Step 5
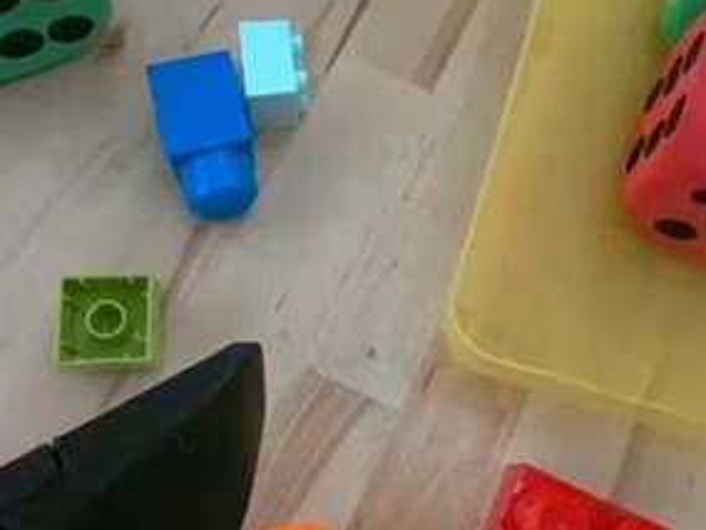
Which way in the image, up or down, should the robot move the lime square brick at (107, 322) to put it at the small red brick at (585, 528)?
down
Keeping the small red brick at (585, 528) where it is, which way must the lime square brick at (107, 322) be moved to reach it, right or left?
right
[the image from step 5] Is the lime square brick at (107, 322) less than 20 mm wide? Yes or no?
no
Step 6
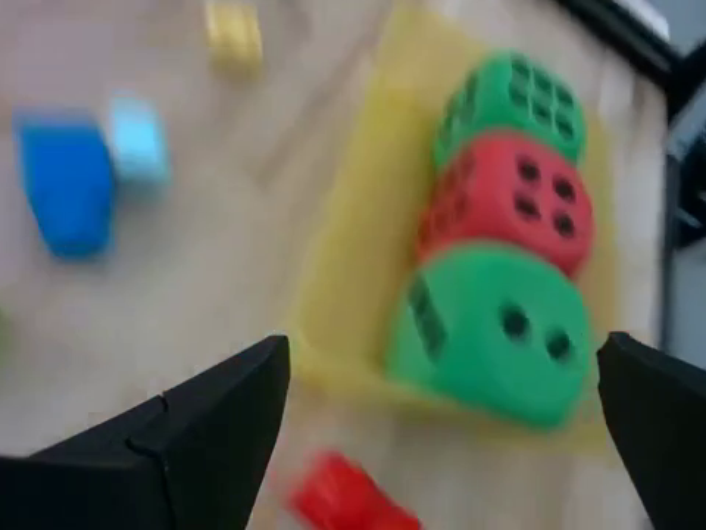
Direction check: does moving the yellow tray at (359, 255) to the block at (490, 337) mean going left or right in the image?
right
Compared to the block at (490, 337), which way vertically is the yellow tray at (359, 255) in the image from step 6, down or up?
up
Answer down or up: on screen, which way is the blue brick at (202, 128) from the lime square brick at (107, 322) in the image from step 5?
up
